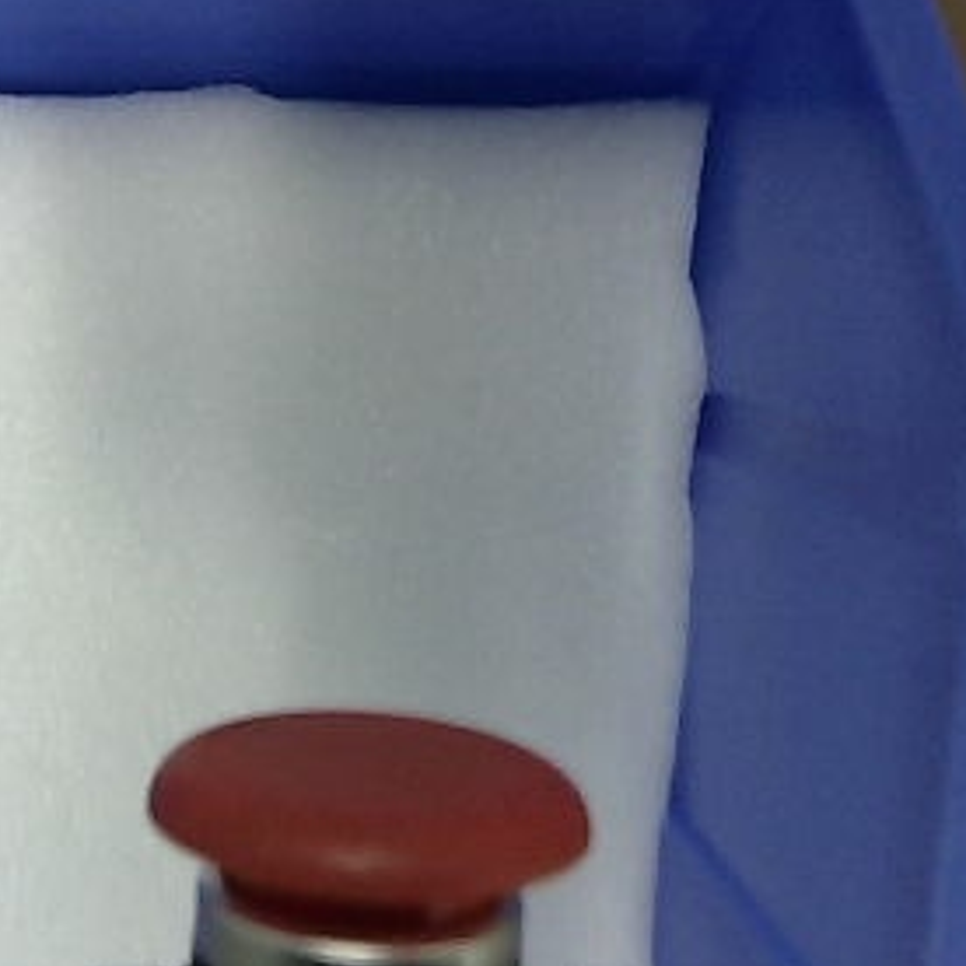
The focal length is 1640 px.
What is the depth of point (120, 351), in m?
0.302
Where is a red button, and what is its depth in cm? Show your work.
Position in the image: (358, 824)
Opposite edges: (153, 809), (586, 842)
Size in pixels = sqrt((586 - 153)^2 + (842 - 809)^2) = 434 px
Real size ≈ 4.0 cm
Distance from the camera = focal length * real size / size in pixels = 1640 * 4.0 / 434 = 15.1 cm
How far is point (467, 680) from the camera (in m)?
0.315
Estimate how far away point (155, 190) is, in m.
0.299
